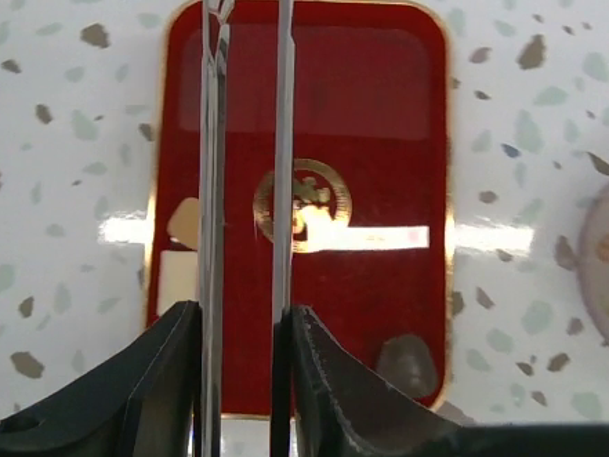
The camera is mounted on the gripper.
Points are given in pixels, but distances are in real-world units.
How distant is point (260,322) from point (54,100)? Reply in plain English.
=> 0.185 m or so.
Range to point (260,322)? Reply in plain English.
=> That's 0.308 m.
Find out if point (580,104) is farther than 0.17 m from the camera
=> yes
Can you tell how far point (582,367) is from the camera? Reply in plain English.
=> I'd estimate 0.315 m.
